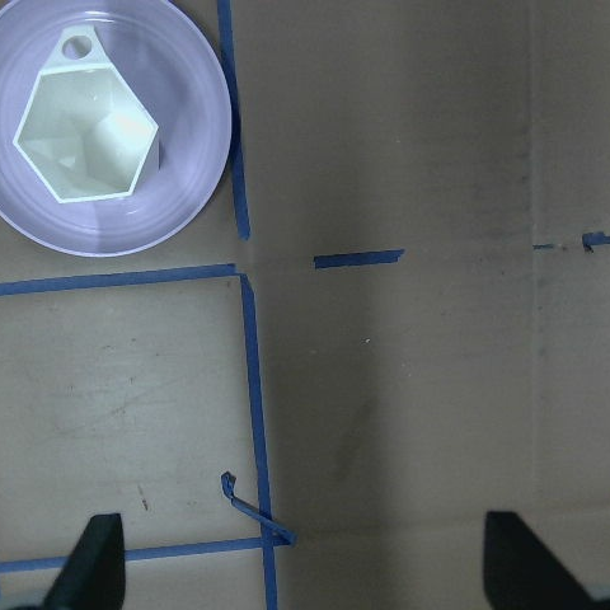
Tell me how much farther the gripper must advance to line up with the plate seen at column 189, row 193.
Approximately 12.2 in
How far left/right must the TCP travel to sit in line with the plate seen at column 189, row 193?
Left: 2.7 in
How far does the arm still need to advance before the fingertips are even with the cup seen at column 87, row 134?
Approximately 12.0 in
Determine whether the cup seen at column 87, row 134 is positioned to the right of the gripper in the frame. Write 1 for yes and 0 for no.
0
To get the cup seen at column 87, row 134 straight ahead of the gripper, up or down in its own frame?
Up
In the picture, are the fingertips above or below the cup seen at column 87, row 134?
Below
